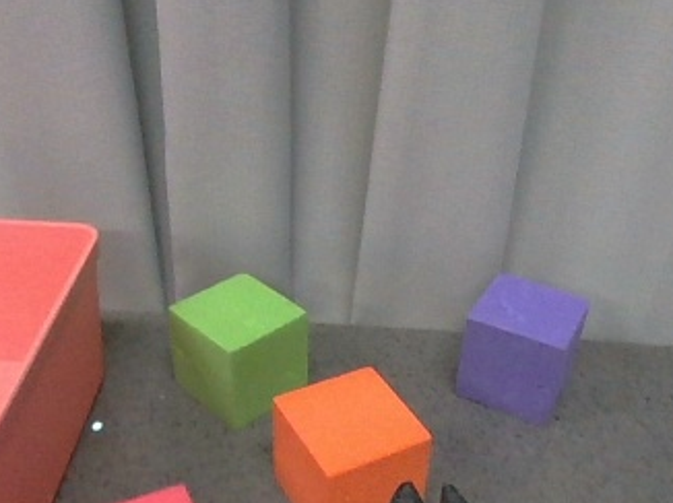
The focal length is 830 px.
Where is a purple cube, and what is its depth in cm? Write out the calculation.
Location: (521, 332)
Edge pixels: (496, 407), (541, 283)
Size in the image = √((541 - 496)² + (407 - 283)²) = 132 px
True size ≈ 8.5 cm
Distance = focal length · true size / size in the image = 830 · 8.5 / 132 = 53.4 cm
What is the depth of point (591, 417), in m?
0.531
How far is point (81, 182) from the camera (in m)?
0.545
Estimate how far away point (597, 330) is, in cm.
59.5
